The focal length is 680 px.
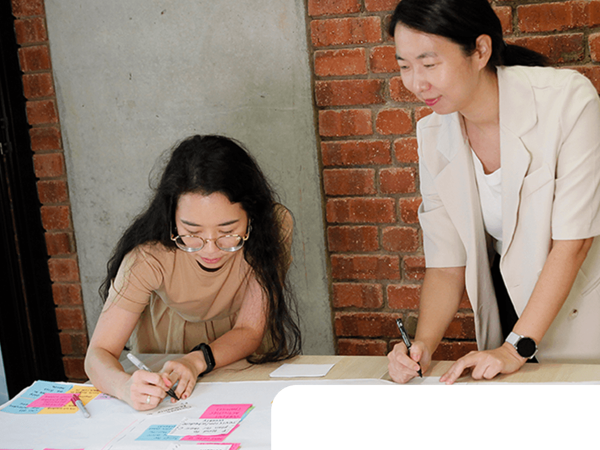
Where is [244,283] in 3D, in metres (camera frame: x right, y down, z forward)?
(-0.13, 0.14, 1.66)

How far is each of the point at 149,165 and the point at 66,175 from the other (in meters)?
0.33

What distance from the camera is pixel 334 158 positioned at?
7.18 feet

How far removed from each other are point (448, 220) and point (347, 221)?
0.75m

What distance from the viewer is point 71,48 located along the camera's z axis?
7.77 feet

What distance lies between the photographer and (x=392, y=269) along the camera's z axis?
7.28 feet

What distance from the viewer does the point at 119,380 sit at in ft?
4.53

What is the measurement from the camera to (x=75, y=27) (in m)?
2.35

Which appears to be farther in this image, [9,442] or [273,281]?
[273,281]

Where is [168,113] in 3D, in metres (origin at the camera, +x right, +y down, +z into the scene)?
(-0.44, -0.37, 2.32)

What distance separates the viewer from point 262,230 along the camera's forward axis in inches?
63.8

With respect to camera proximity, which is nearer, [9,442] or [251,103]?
[9,442]

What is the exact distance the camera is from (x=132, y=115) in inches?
92.5

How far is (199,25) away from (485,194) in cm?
120

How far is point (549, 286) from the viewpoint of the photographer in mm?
1305

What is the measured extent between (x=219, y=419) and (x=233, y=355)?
0.99 ft

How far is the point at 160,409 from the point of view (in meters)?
1.31

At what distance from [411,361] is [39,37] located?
71.5 inches

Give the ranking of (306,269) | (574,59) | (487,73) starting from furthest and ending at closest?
(306,269) → (574,59) → (487,73)

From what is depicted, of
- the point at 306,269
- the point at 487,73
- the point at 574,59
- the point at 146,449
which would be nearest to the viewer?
the point at 146,449

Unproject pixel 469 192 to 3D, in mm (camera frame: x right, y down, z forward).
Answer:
(360, -69, 1432)

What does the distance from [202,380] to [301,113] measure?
103 cm

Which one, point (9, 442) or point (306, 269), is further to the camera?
point (306, 269)
